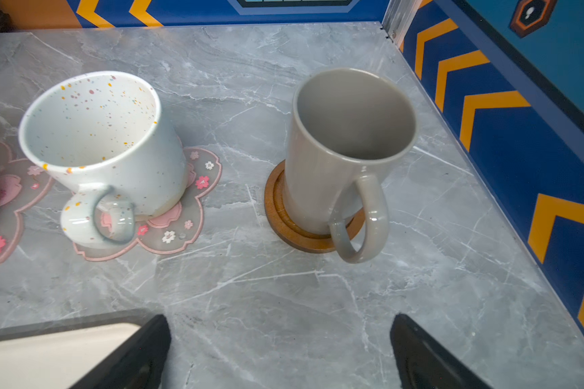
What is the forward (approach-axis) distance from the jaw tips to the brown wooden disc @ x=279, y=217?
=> Approximately 13.3 cm.
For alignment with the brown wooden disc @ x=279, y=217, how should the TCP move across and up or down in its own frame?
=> Right: 0.2 cm; down: 3.3 cm.
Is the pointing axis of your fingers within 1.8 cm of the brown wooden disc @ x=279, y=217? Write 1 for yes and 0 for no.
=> 0
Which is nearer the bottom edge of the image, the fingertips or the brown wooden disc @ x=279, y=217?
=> The fingertips.
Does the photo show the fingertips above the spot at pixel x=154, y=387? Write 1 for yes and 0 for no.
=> 1.
